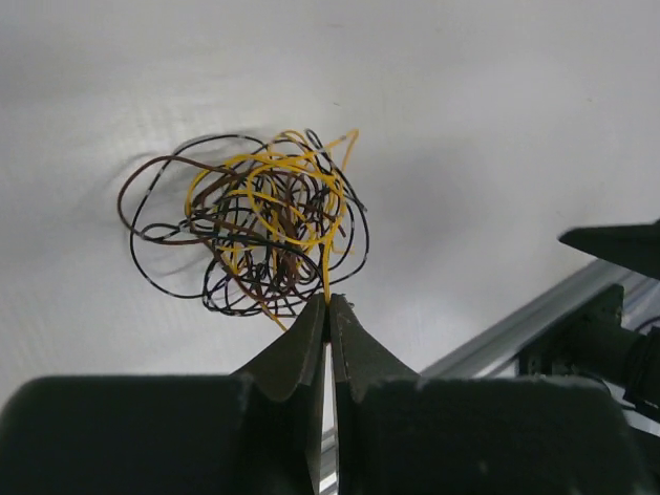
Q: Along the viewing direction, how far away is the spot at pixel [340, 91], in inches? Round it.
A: 10 in
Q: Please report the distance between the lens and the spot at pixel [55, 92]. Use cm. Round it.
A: 18 cm
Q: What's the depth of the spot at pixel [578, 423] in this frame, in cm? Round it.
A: 3 cm
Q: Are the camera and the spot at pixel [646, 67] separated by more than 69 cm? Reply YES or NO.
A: NO
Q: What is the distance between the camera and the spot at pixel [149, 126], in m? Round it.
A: 0.20 m
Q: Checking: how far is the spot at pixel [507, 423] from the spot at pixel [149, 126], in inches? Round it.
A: 8 in
